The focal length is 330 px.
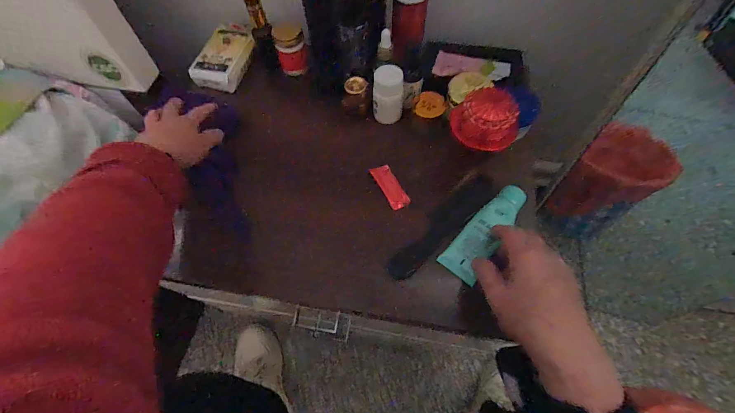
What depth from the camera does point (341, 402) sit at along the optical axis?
2.319 ft

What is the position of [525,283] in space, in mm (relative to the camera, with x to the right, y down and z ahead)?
(130, 63, 268)

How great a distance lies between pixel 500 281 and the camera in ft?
0.932

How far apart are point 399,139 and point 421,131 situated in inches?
1.29

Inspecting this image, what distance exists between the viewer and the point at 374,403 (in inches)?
27.74

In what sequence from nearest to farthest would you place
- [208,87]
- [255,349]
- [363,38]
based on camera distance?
[363,38], [208,87], [255,349]

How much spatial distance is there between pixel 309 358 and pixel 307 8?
67.9 centimetres

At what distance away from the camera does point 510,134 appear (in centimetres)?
35.8

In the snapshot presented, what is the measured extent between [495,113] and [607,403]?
26.1 cm

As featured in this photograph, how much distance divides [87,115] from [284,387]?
0.617 metres

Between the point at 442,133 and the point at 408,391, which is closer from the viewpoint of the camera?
the point at 442,133

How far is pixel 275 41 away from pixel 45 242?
372 millimetres

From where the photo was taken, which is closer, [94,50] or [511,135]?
[511,135]

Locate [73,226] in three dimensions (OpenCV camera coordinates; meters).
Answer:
(-0.184, 0.013, 0.204)

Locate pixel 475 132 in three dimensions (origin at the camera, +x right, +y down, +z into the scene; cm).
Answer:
(11.5, -7.8, 34.5)

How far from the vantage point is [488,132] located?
0.339m

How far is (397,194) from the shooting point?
393mm

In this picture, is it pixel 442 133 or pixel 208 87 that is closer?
pixel 442 133

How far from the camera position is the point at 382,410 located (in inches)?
27.46

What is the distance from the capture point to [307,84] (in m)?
0.466

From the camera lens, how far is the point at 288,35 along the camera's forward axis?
1.482ft

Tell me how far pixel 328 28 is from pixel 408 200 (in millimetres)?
247

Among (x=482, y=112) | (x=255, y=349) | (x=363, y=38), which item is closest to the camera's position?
(x=482, y=112)
